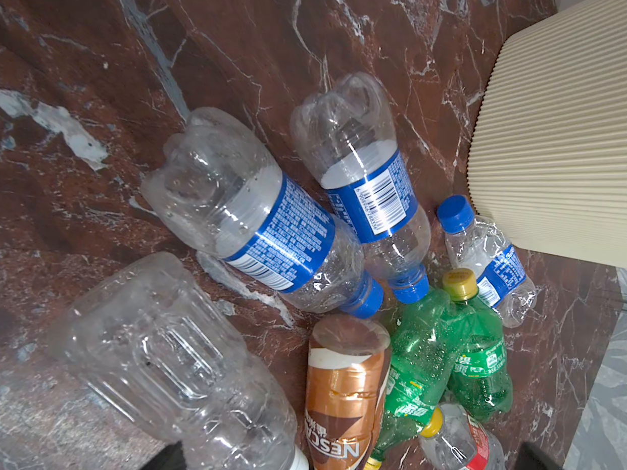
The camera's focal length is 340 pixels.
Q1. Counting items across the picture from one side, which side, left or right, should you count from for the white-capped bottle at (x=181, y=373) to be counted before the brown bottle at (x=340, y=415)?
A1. Left.

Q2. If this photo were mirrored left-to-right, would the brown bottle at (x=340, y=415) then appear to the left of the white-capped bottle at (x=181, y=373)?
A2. Yes.

